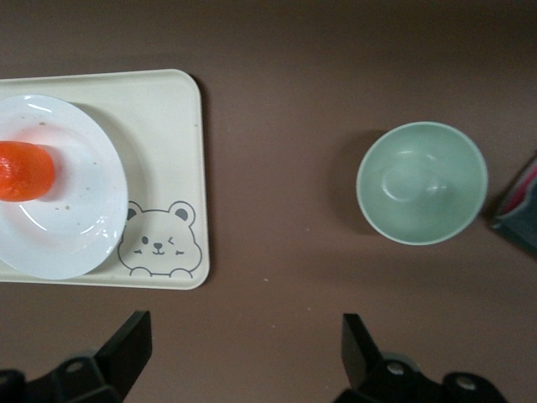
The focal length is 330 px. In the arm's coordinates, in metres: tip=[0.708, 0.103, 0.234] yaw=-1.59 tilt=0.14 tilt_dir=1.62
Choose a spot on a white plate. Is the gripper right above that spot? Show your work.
White plate: pixel (59, 235)
Spot straight below the gripper: (287, 227)
Offset right in the picture ≈ -0.311 m
Offset up in the picture ≈ -0.016 m
Picture right, in the arm's axes = (cos(yaw), sin(yaw)) = (cos(-1.59), sin(-1.59)) = (-0.019, -1.000)
Picture up, in the arm's axes = (-sin(yaw), cos(yaw)) = (1.000, -0.019)
Move = offset right × picture right + offset up × picture up = -0.311 × (-0.019, -1.000) + (-0.016) × (1.000, -0.019) = (-0.010, 0.311) m
Goal = tip + move = (0.708, 0.103) + (-0.010, 0.311) = (0.698, 0.414) m
Length of the move = √((-0.010)² + 0.311²) = 0.311 m
Lined up (within 0.02 m)? 0.311 ≥ 0.02, so no
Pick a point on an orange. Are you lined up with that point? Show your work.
Orange: pixel (27, 167)
Spot straight below the gripper: (287, 227)
Offset right in the picture ≈ -0.303 m
Offset up in the picture ≈ 0.076 m
Picture right, in the arm's axes = (cos(yaw), sin(yaw)) = (cos(-1.59), sin(-1.59)) = (-0.019, -1.000)
Picture up, in the arm's axes = (-sin(yaw), cos(yaw)) = (1.000, -0.019)
Move = offset right × picture right + offset up × picture up = -0.303 × (-0.019, -1.000) + 0.076 × (1.000, -0.019) = (0.082, 0.302) m
Goal = tip + move = (0.708, 0.103) + (0.082, 0.302) = (0.790, 0.405) m
Length of the move = √(0.082² + 0.302²) = 0.313 m
Lined up (within 0.02 m)? 0.313 ≥ 0.02, so no
